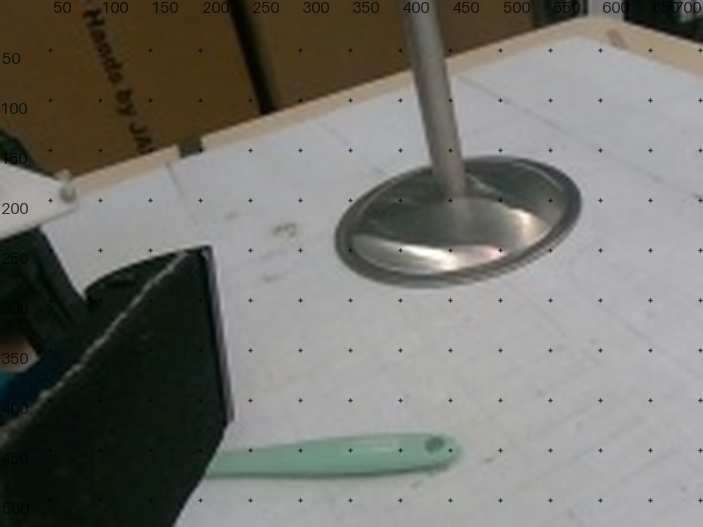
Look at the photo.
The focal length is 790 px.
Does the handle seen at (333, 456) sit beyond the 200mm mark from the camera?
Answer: Yes
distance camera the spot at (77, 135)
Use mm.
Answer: 1964mm
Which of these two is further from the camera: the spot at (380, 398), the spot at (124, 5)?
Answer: The spot at (124, 5)
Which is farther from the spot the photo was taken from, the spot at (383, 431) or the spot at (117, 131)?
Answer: The spot at (117, 131)
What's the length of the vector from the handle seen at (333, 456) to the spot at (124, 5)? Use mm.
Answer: 1745mm
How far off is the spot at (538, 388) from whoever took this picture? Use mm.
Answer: 327mm
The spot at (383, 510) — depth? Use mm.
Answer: 294mm
